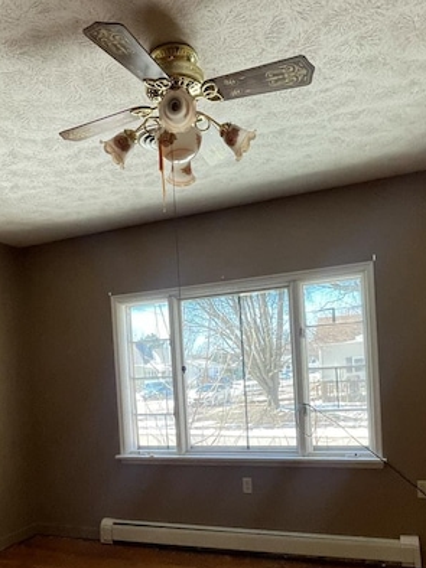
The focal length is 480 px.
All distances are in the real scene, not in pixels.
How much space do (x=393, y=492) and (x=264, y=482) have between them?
2.87 ft

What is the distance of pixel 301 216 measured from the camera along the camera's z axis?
3578mm

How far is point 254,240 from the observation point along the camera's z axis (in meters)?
3.67

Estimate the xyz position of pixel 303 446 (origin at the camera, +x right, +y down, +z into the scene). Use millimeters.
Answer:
(651, 1189, 3311)

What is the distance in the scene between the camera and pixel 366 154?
3047mm

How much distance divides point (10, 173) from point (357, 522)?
3.08 meters

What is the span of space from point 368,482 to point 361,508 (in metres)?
0.19

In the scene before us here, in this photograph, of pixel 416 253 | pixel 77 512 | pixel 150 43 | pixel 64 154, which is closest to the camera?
pixel 150 43

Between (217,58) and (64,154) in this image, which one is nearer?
(217,58)

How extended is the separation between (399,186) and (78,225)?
2.35 meters

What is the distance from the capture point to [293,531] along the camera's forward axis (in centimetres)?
315

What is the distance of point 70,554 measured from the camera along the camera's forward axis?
3.42 m

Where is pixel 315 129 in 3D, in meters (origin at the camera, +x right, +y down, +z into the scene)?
(0.52, -0.74, 2.69)

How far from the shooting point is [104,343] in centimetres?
400

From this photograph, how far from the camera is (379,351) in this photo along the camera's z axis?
3.23 m

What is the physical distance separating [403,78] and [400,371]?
5.71 feet

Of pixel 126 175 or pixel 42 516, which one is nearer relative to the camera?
pixel 126 175

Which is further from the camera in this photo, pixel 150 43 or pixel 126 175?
pixel 126 175

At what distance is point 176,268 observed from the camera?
12.6 ft

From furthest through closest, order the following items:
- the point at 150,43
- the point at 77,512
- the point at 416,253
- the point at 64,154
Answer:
the point at 77,512 → the point at 416,253 → the point at 64,154 → the point at 150,43

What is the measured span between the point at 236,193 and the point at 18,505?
10.2 ft

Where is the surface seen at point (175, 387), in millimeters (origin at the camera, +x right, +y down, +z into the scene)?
(-303, 857, 3758)

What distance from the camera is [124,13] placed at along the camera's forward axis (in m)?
1.78
